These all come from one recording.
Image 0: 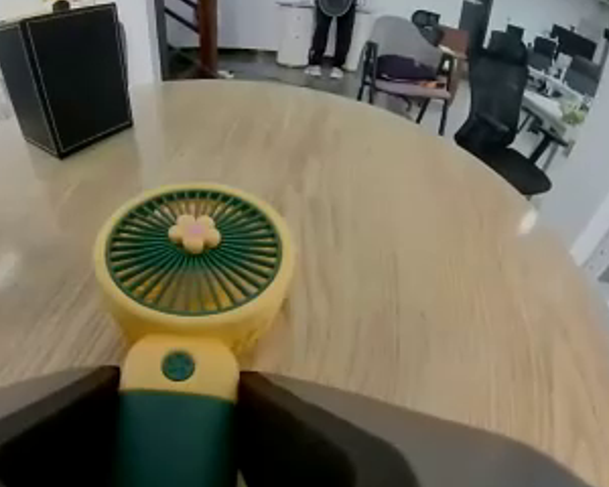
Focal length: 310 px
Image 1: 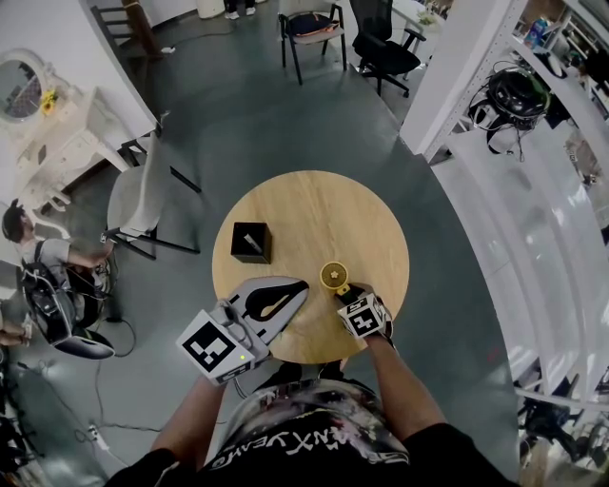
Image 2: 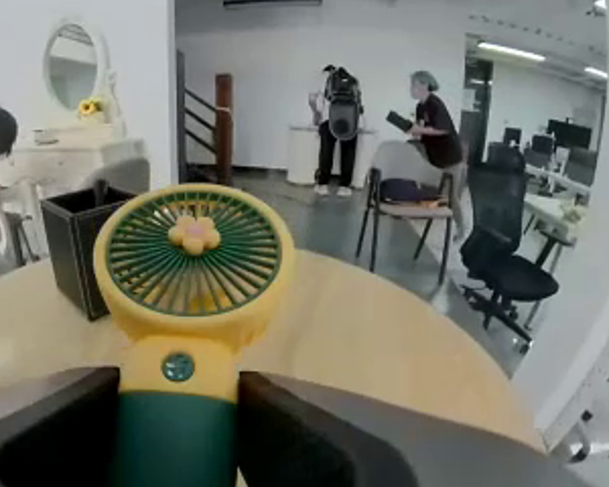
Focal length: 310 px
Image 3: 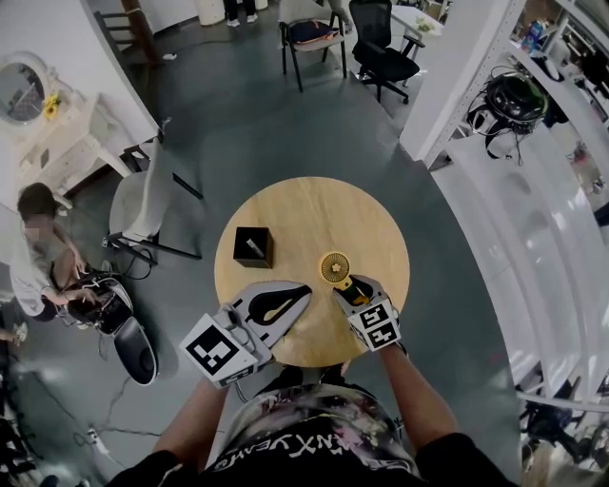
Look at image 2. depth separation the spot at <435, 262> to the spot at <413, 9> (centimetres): 120.7
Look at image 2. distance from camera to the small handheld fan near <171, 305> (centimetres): 8.7
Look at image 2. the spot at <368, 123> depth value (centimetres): 402.4
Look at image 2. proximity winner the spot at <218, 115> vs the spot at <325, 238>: spot at <325, 238>
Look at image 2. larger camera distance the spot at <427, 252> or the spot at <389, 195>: spot at <427, 252>
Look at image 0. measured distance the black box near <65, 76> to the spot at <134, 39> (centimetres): 171.2
